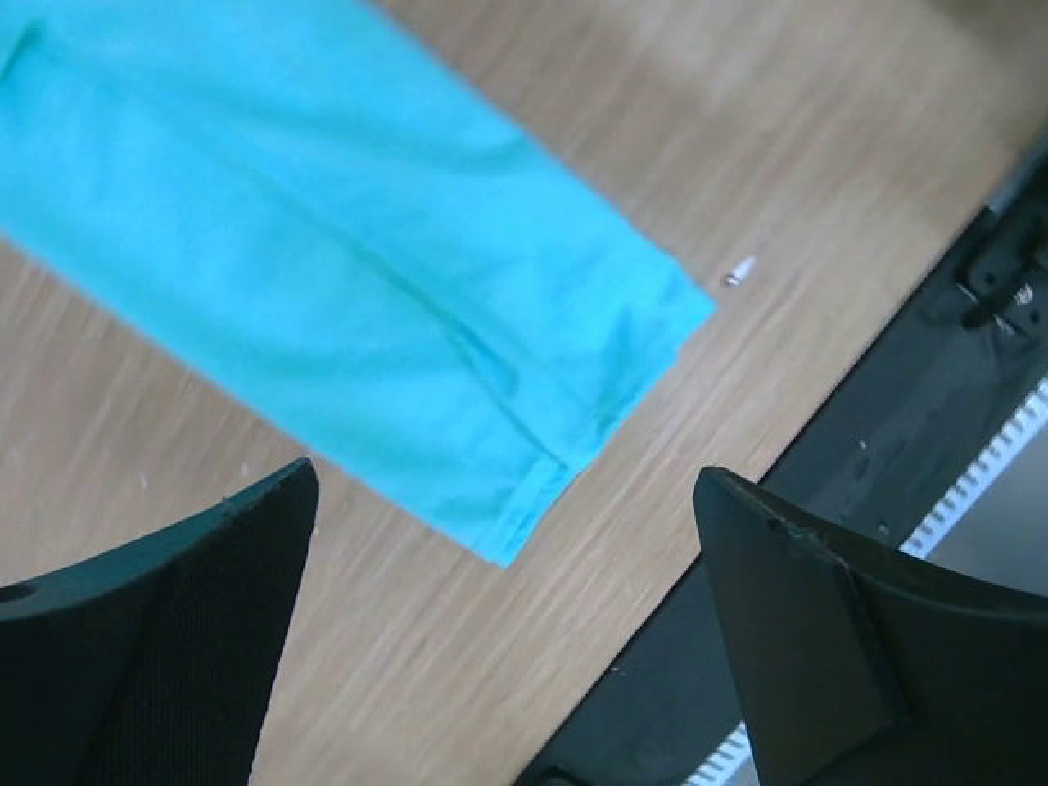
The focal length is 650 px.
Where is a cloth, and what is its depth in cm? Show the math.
Pixel: (264, 179)
Endpoints: (203, 373), (430, 56)
Size in pixels = sqrt((430 - 203)^2 + (373 - 56)^2) = 390 px
True size ≈ 21.3 cm
Depth = focal length * true size / size in pixels = 650 * 21.3 / 390 = 35.5 cm
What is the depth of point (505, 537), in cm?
40.0
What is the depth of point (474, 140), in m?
0.343
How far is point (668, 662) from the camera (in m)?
0.430
